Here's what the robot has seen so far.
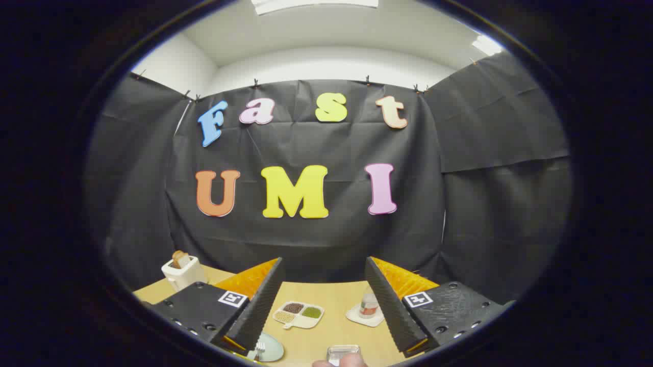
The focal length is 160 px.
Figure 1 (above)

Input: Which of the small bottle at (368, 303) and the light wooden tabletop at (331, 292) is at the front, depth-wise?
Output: the small bottle
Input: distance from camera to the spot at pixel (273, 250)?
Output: approximately 0.782m
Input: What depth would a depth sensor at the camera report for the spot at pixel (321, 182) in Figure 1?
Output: approximately 0.870m
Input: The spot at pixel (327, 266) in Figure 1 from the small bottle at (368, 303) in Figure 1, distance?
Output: approximately 0.472m
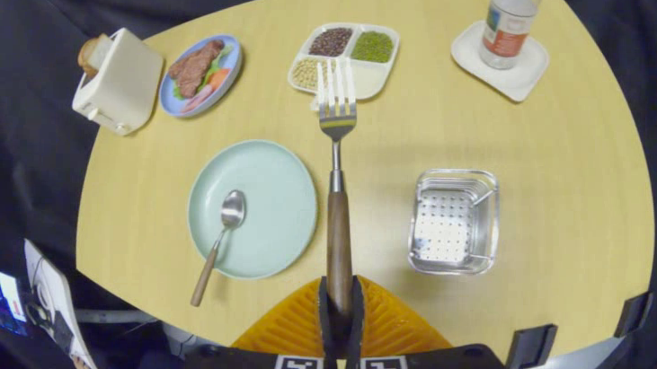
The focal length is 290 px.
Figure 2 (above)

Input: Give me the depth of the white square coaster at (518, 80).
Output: approximately 0.329m
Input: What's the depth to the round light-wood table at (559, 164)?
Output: approximately 0.292m
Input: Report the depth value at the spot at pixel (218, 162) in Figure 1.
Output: approximately 0.830m
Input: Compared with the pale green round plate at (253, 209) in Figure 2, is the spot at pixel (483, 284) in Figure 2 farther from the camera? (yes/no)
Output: no
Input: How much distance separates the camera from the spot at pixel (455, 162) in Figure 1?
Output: approximately 0.793m
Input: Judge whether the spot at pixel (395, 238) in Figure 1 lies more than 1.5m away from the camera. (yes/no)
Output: no
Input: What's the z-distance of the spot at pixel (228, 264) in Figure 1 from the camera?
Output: approximately 0.733m
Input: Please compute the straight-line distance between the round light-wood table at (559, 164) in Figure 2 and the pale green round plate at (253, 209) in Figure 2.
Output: approximately 0.426m
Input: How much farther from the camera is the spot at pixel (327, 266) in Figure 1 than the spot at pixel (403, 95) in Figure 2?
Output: 0.415m
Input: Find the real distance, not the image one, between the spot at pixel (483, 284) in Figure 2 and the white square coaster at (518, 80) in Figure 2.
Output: approximately 0.327m
